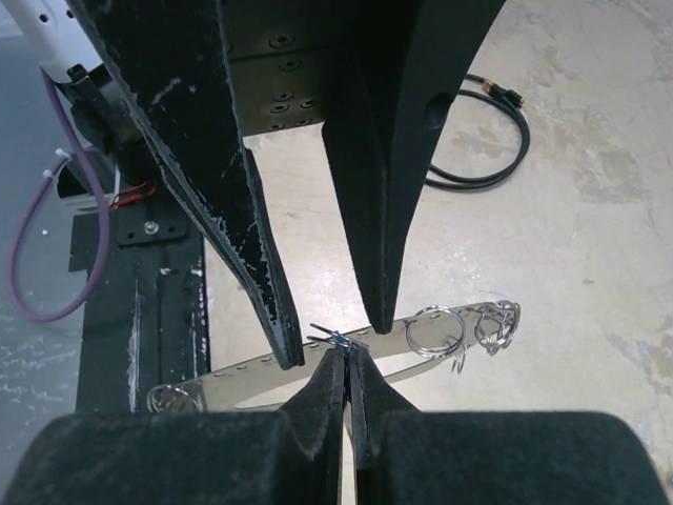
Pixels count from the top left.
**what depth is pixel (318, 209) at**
48.7 cm

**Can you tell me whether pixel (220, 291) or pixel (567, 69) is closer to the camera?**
Pixel (220, 291)

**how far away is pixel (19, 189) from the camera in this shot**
50.1 cm

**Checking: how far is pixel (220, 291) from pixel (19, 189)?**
25.8 cm

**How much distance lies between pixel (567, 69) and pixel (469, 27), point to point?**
59.3 cm

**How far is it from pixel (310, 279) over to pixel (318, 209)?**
8.1 cm

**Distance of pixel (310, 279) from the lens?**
44.9 cm

